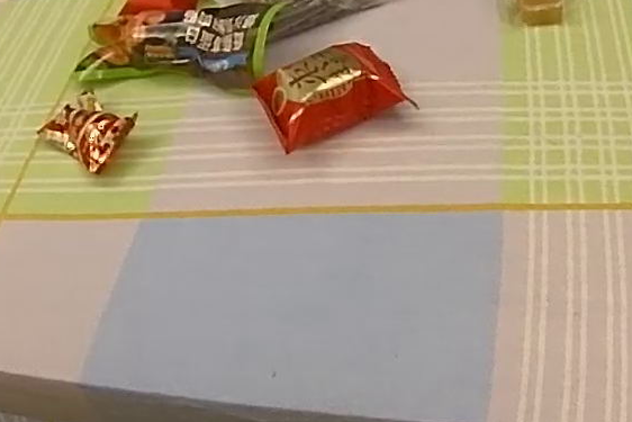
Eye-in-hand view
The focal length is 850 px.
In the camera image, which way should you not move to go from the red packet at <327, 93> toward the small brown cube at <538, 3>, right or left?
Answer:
Left
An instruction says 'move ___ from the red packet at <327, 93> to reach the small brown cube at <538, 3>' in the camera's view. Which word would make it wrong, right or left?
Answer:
Left
